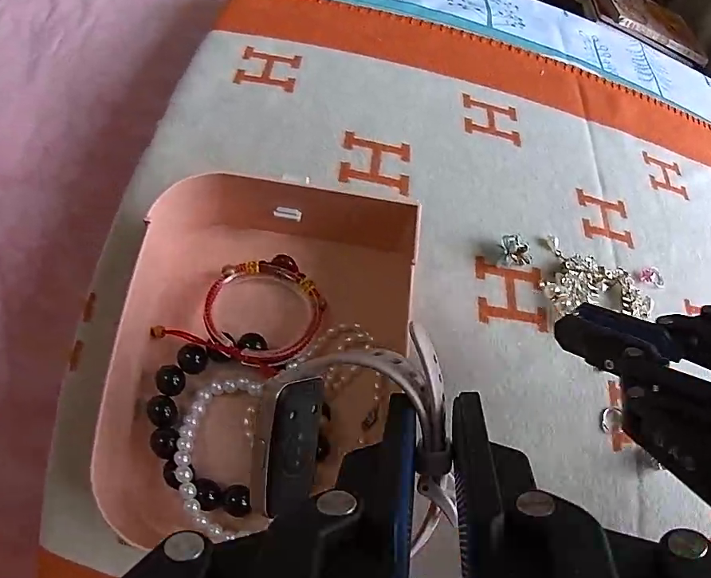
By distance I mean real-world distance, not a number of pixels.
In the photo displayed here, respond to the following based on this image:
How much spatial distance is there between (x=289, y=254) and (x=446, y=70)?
0.215m

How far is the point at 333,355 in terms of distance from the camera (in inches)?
5.34

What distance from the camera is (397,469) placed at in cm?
8.9

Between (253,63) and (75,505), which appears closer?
(75,505)

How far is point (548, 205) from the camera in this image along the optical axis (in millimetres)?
321

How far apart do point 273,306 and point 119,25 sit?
50.1 cm

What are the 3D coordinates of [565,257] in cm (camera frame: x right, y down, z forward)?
(13.7, -2.1, 30.2)

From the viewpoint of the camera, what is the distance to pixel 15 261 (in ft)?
1.221

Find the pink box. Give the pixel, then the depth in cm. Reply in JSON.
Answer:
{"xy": [261, 200], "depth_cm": 24.8}

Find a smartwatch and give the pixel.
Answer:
[293,439]

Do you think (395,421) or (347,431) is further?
(347,431)

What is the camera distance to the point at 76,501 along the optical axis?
0.653ft

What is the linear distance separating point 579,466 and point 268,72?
33.5cm

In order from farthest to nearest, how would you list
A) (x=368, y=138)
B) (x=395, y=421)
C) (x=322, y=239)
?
(x=368, y=138) > (x=322, y=239) > (x=395, y=421)

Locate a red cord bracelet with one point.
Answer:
(261, 304)

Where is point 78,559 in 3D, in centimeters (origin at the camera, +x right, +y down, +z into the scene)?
(-14.1, 13.0, 18.6)

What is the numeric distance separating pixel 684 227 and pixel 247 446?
0.367 m

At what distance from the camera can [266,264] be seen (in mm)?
256

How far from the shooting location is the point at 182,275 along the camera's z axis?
0.254 m

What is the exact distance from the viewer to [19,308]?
1.166ft
